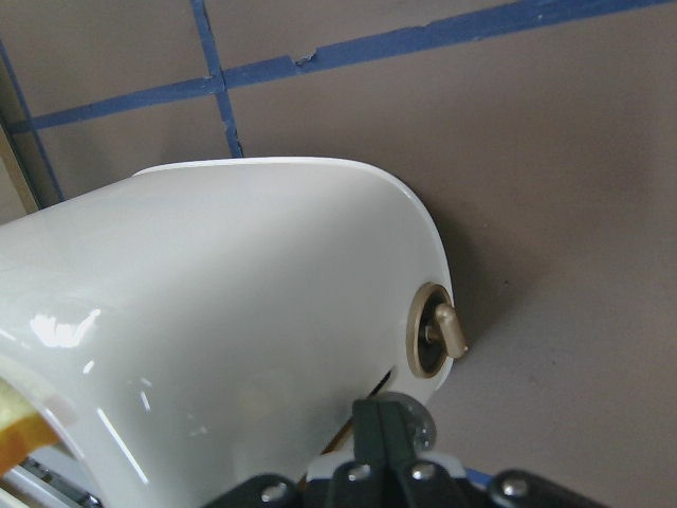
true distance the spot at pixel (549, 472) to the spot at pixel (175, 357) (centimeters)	21.3
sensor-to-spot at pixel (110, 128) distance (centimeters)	34.7
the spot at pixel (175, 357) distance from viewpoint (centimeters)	13.0
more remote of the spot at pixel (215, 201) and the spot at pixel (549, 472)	spot at pixel (549, 472)
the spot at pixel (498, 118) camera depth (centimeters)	19.2
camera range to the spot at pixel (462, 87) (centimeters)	19.5
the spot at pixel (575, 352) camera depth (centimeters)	21.5
